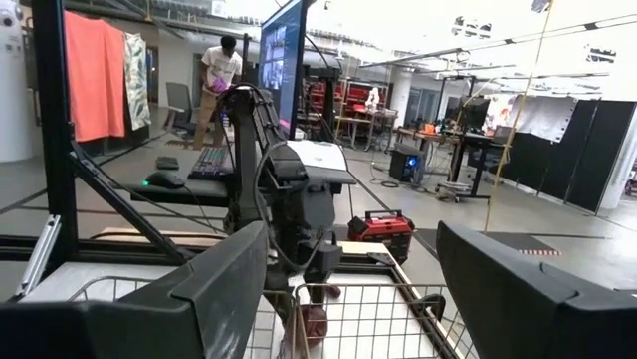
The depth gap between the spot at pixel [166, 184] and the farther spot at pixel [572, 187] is 4.2 meters.
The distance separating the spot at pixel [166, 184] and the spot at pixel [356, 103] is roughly 5.0 meters.
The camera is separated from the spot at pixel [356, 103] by 5.8 meters.
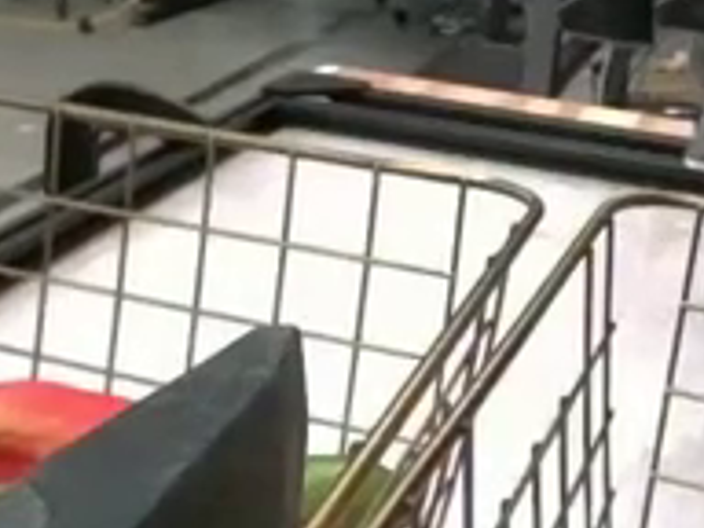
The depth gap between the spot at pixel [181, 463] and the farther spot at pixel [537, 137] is 0.7 meters.
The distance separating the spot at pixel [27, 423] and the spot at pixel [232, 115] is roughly 0.4 meters.
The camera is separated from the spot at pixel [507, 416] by 0.5 meters.
